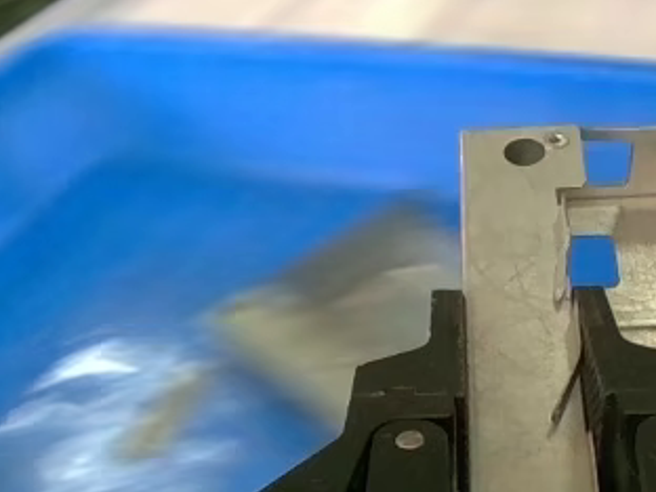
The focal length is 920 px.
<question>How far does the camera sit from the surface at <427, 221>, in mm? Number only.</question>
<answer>440</answer>
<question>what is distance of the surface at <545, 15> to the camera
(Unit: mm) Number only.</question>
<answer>606</answer>
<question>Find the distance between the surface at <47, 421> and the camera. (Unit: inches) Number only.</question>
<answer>16.1</answer>
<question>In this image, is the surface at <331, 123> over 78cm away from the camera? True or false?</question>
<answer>False</answer>
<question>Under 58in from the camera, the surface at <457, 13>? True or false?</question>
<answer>True</answer>
